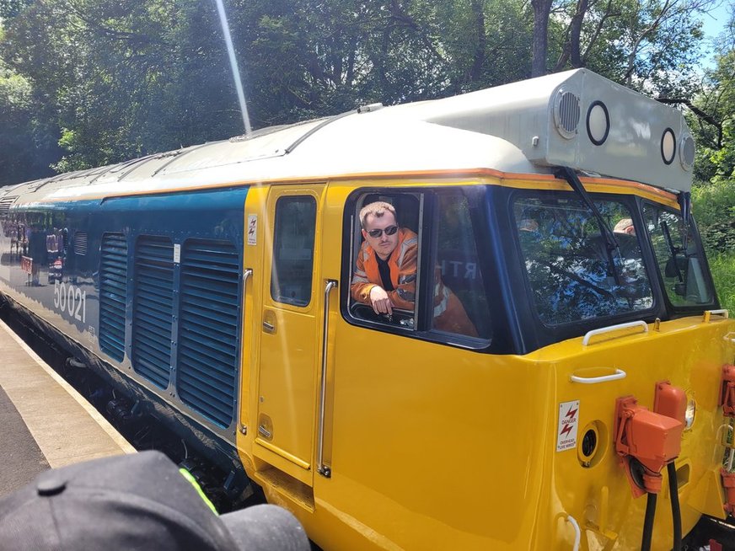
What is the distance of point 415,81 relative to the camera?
14.2 m

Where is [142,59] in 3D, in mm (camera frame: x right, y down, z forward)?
(-5594, -5364, 15016)

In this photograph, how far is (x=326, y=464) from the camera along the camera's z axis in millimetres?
3025

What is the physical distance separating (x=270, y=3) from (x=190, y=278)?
1007 centimetres

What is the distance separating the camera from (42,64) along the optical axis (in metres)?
19.2

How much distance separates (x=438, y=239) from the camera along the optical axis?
264 cm

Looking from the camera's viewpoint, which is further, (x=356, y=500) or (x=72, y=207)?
(x=72, y=207)

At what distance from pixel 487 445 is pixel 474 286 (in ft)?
2.11

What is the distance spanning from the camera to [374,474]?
2.79 metres

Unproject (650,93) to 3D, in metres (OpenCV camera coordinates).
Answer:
(6.94, -4.46, 14.86)

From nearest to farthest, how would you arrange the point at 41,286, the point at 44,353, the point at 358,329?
the point at 358,329 → the point at 41,286 → the point at 44,353

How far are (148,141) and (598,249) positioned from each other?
14440 mm

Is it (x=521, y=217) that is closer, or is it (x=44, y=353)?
(x=521, y=217)

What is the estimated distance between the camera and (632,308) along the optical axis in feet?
10.0

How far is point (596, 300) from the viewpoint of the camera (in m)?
2.90

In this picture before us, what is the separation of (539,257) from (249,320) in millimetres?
1752

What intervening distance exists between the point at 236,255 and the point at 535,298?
6.48 feet

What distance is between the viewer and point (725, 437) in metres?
3.55

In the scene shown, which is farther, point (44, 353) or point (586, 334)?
point (44, 353)

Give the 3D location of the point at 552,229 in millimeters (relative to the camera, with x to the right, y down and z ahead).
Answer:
(848, -210, 2773)

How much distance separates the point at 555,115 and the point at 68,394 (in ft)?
17.9

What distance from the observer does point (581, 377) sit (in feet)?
7.85

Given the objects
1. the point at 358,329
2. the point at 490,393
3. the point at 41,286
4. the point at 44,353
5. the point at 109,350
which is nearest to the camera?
the point at 490,393
